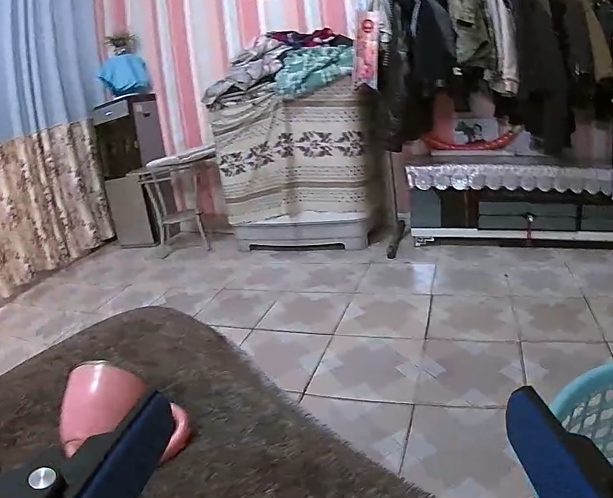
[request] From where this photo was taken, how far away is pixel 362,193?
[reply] It's about 1.97m away.
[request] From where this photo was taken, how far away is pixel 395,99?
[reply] It's about 1.64m away.
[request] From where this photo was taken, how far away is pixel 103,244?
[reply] It's about 2.89m away.
